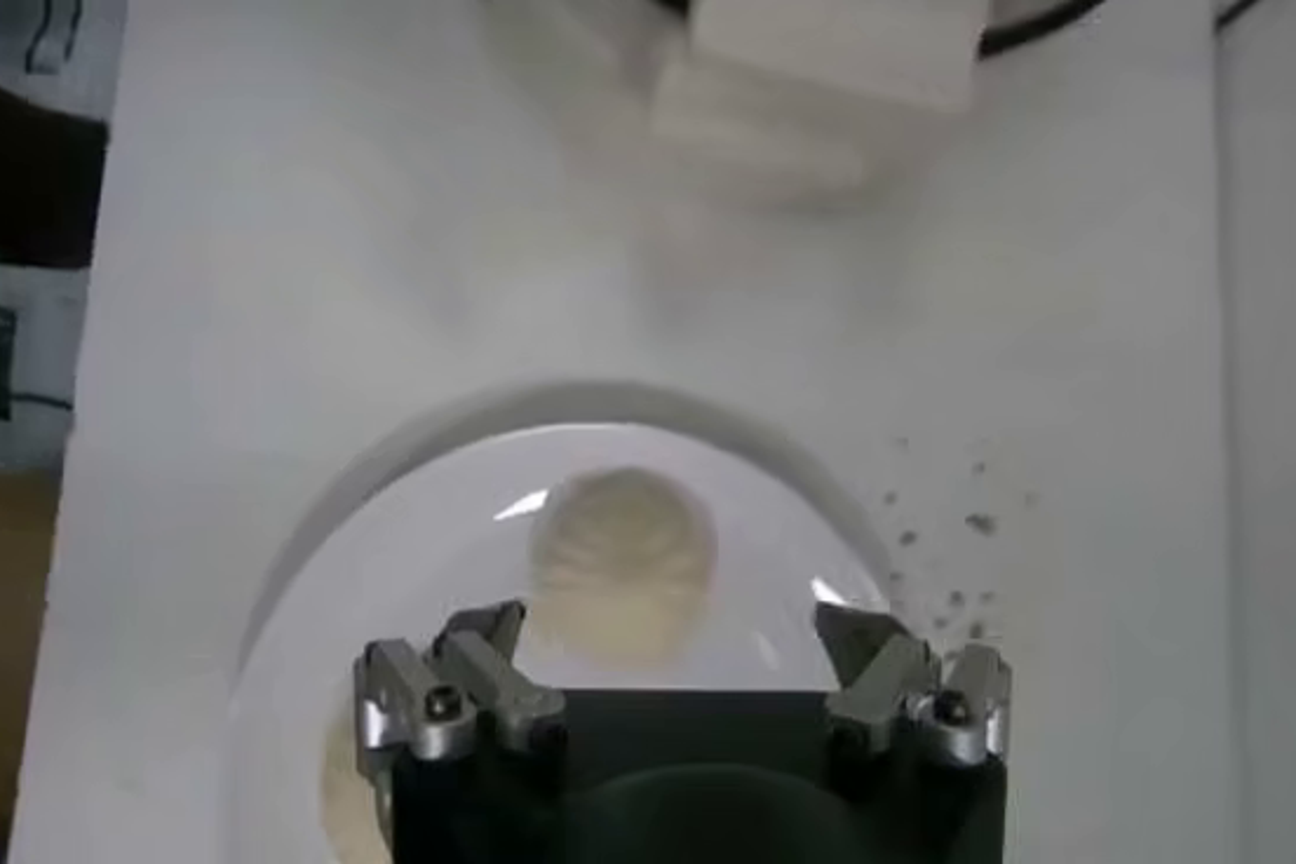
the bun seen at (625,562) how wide around 3.2 inches
